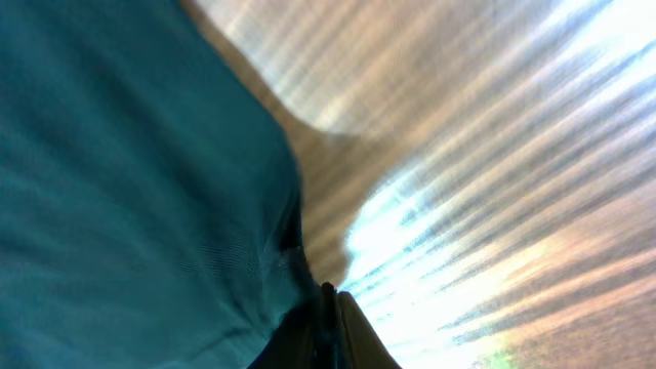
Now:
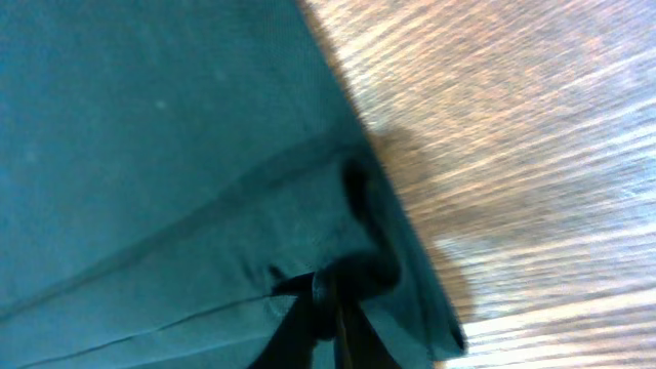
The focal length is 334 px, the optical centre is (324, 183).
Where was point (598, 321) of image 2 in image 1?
out of view
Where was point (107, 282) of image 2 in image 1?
out of view
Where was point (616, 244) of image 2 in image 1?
out of view
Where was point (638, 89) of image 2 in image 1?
out of view
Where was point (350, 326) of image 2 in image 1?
on the gripper
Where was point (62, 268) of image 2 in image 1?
out of view
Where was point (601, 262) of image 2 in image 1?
out of view
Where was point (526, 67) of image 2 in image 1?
out of view
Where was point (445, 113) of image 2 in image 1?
out of view
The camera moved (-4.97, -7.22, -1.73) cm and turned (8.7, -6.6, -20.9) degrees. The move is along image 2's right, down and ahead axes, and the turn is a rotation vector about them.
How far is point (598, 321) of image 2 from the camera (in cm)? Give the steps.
Match in image 1: out of view, so can't triangulate
Depth by eye ≈ 9.0 cm
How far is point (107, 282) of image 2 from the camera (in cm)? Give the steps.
Match in image 1: out of view, so can't triangulate
Depth by eye ≈ 17.6 cm
